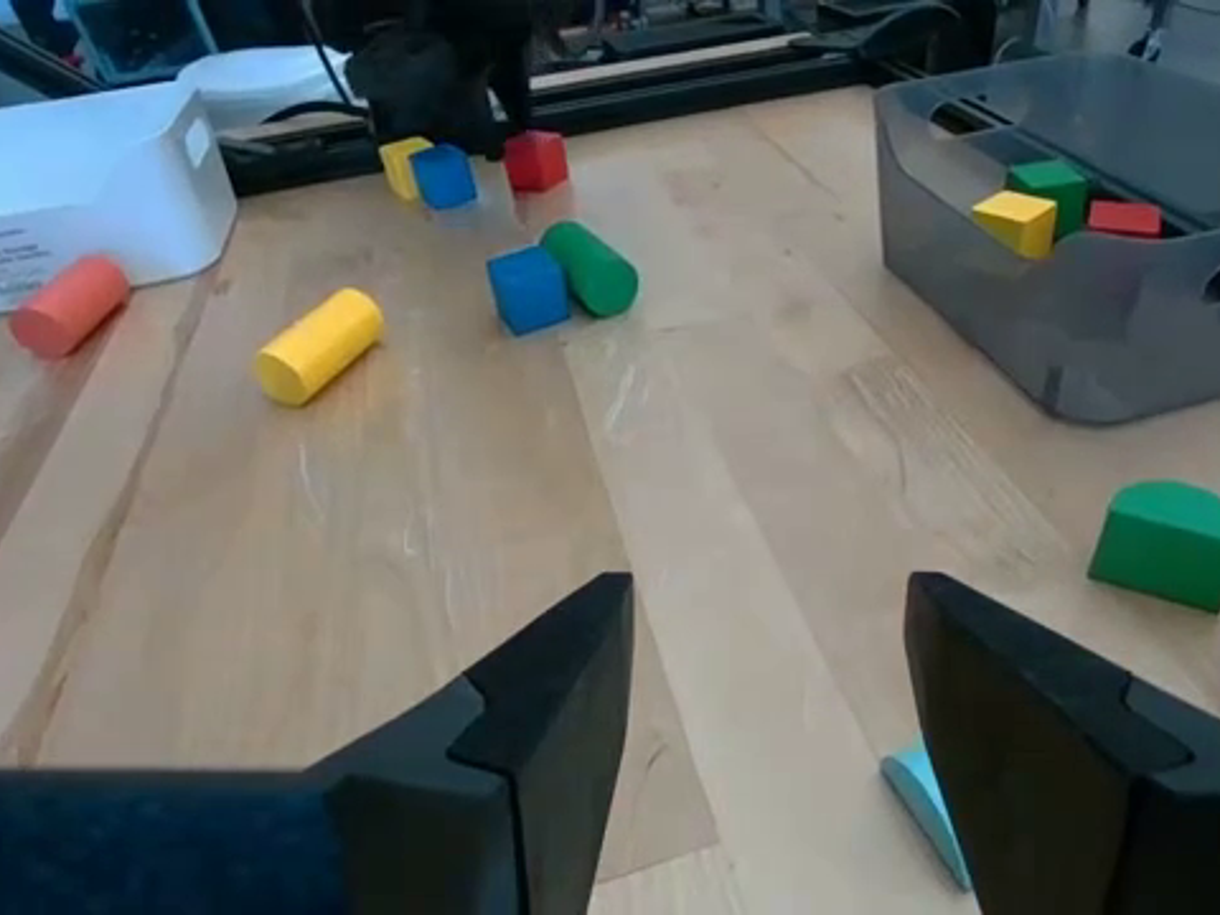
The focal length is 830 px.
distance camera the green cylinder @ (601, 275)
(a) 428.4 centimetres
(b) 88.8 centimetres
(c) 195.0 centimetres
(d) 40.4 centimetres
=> (d)
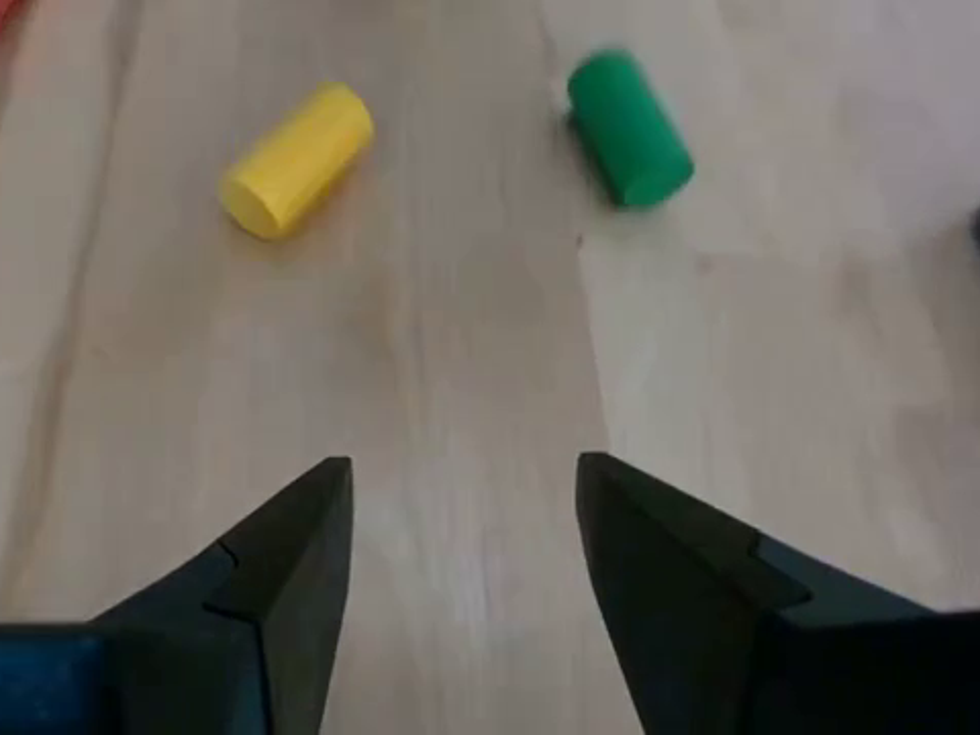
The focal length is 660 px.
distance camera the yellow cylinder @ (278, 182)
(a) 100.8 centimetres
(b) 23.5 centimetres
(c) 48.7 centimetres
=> (b)
